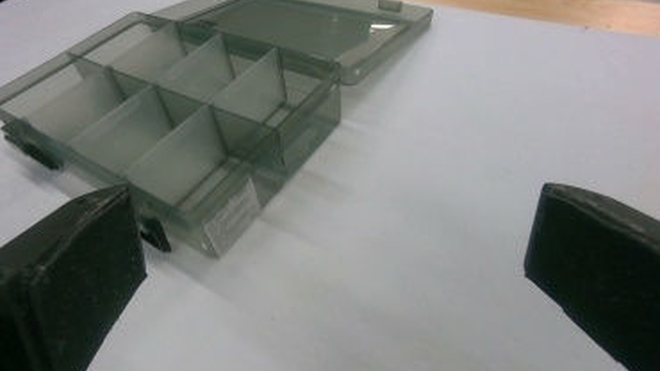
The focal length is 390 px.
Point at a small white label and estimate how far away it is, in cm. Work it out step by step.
Position in the image: (236, 214)
Opposite edges: (211, 242), (256, 194)
Span in pixels = √((256 − 211)² + (242 − 194)²) = 66 px
Real span ≈ 3.4 cm
Depth = focal length × real span / span in pixels = 390 × 3.4 / 66 = 20.1 cm
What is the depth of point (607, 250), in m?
0.071
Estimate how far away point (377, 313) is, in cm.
16.9
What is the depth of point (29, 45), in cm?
38.8
